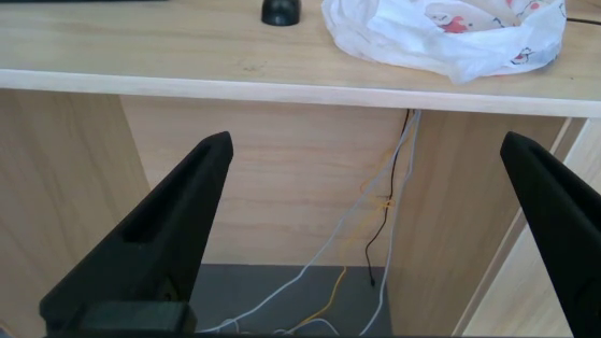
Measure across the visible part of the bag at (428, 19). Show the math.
Physical size ≈ 27.7 cm
Opposite edges: (325, 19), (564, 19)
Size in pixels = 564 - 325 = 239 px
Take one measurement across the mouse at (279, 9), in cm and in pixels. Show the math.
Physical size ≈ 4.8 cm
Opposite edges: (262, 9), (300, 9)
Size in pixels = 300 - 262 = 38 px
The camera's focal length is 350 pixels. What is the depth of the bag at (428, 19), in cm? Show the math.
Distance from the camera = focal length · physical size / size in pixels = 350 · 27.7 / 239 = 40.6 cm
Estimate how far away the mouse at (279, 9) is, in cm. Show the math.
Distance from the camera = focal length · physical size / size in pixels = 350 · 4.8 / 38 = 44.2 cm
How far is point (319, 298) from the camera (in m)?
1.11
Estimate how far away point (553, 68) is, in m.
0.38
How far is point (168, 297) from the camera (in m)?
0.08
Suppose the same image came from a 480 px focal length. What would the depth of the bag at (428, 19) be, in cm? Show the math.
Distance from the camera = focal length · physical size / size in pixels = 480 · 27.7 / 239 = 55.6 cm
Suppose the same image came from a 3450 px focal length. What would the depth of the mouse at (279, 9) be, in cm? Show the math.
Distance from the camera = focal length · physical size / size in pixels = 3450 · 4.8 / 38 = 435.8 cm
